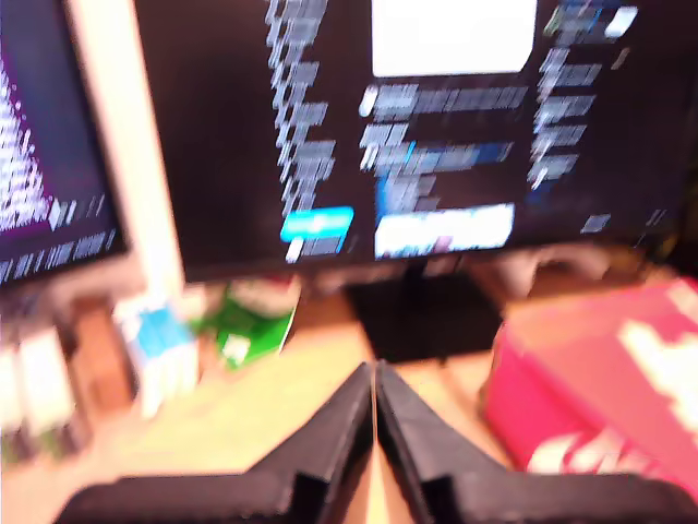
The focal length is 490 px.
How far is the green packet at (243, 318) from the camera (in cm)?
59.7
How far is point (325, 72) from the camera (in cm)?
42.1
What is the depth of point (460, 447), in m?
0.086
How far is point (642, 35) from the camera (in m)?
0.478
